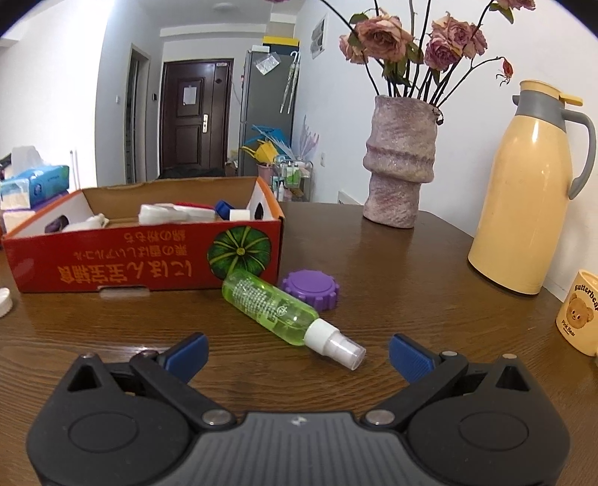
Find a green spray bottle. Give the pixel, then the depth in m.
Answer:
[272,308], 0.205 m

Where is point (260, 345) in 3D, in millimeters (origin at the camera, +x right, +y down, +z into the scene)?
(-30, 57, 206)

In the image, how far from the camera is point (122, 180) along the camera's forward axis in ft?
8.94

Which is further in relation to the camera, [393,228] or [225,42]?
[225,42]

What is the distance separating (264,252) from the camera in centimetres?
25.8

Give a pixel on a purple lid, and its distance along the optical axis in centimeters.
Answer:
(310, 289), 25.1 centimeters

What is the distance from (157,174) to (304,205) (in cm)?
445.7

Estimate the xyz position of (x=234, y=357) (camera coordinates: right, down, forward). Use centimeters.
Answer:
(-4.8, 6.3, 19.2)

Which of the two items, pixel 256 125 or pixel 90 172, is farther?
pixel 256 125

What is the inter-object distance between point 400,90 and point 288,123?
262.7cm

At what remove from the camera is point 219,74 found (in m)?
3.55

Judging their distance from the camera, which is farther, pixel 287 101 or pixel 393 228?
pixel 287 101

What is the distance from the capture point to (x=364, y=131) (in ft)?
3.81

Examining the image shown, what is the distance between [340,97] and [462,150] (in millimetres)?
1084

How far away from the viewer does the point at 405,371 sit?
11.0cm

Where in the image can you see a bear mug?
[579, 312]

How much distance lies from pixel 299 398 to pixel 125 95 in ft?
12.17

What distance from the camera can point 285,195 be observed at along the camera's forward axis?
2.03 m

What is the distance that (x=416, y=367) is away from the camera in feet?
0.33

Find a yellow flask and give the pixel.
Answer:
(530,194)

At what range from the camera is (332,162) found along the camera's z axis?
1609 mm
